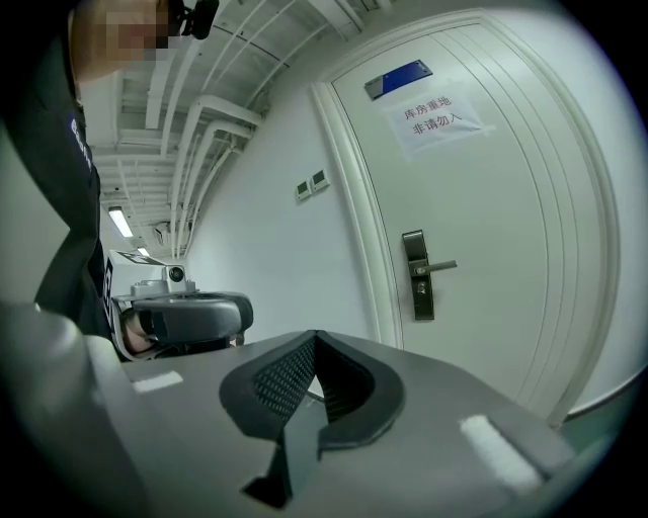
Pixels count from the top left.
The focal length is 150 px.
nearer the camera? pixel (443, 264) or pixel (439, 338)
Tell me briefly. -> Pixel (443, 264).
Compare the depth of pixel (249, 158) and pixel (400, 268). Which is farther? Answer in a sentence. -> The farther one is pixel (249, 158).
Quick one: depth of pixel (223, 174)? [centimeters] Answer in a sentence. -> I'd estimate 141.0 centimeters.
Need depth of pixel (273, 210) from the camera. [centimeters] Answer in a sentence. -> Its depth is about 93.6 centimeters.
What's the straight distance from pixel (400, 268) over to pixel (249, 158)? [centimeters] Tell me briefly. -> approx 134.5 centimeters
